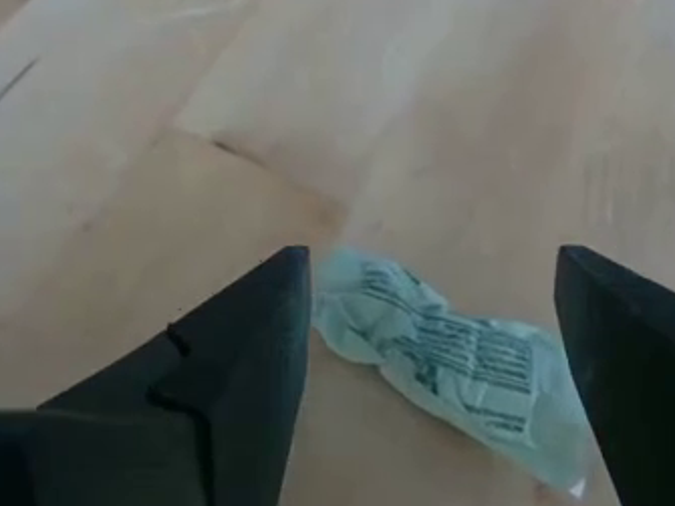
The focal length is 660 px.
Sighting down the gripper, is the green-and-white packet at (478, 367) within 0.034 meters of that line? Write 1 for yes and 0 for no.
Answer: 1
